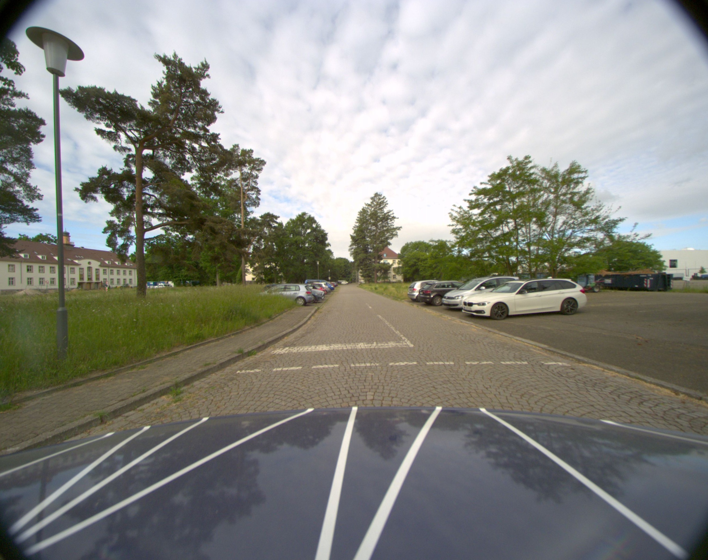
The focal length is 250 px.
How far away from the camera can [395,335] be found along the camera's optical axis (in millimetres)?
7619

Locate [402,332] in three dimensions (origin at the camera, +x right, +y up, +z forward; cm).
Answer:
(152, -158, 798)

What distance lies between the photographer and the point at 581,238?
18546 millimetres

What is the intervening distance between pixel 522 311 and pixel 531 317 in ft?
3.70

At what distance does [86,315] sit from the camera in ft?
19.1

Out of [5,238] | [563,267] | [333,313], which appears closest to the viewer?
[333,313]

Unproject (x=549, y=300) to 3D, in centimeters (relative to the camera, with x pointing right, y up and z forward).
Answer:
(723, -68, 926)

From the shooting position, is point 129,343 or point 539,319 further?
point 539,319

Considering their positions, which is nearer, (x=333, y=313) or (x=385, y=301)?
(x=333, y=313)

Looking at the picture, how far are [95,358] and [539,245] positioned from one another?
22.2 meters

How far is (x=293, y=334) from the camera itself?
808 cm

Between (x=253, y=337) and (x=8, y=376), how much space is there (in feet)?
14.3

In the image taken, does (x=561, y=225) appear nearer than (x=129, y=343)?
No

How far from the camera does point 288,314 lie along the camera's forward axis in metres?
12.2

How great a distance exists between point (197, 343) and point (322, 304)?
1225 centimetres

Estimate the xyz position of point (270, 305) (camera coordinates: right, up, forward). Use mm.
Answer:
(-3892, -1022, 11341)

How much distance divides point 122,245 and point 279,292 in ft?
195

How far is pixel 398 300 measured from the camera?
20831 millimetres

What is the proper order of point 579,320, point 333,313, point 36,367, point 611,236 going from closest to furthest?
point 36,367 → point 579,320 → point 333,313 → point 611,236

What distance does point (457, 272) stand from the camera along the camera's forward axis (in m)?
19.3

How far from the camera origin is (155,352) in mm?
5259

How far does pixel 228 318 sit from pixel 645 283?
32.9 metres

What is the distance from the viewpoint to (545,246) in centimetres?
1562
